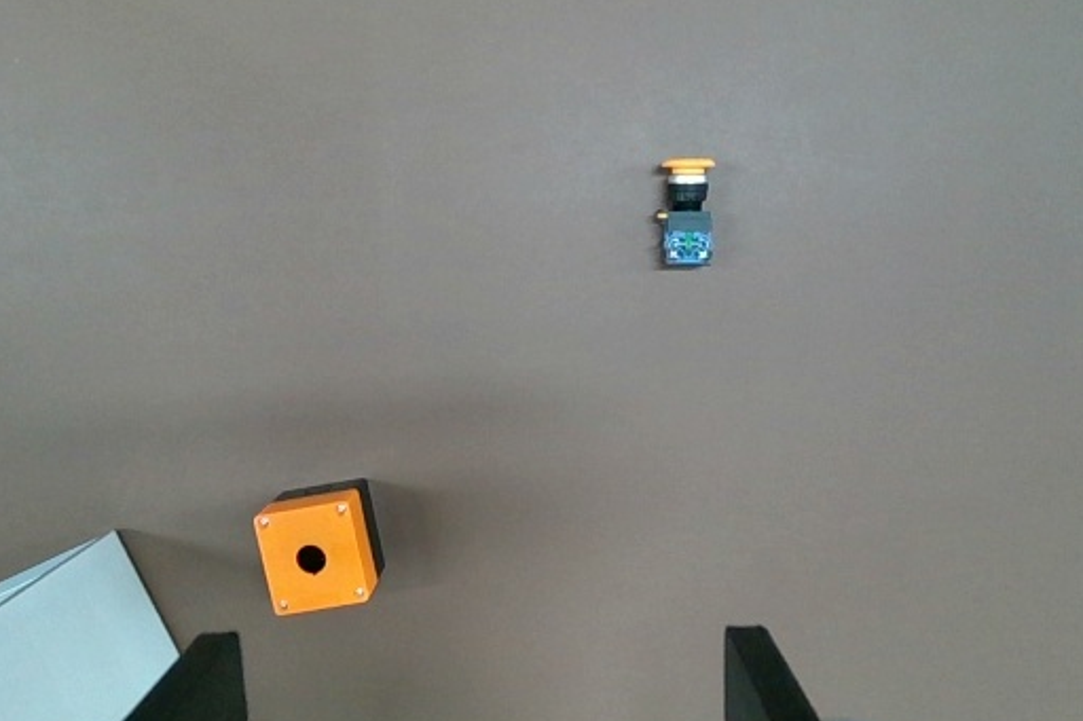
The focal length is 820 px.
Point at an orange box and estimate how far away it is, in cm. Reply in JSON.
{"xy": [318, 531], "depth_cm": 58.9}
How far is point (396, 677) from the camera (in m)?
0.669
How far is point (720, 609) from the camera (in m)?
0.656
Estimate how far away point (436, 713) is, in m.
0.672
